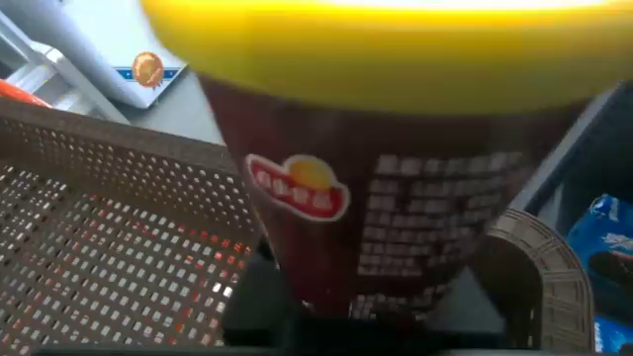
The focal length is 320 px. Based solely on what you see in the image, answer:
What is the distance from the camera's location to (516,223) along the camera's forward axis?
0.16 meters

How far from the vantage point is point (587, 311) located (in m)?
0.13

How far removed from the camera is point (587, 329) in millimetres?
129
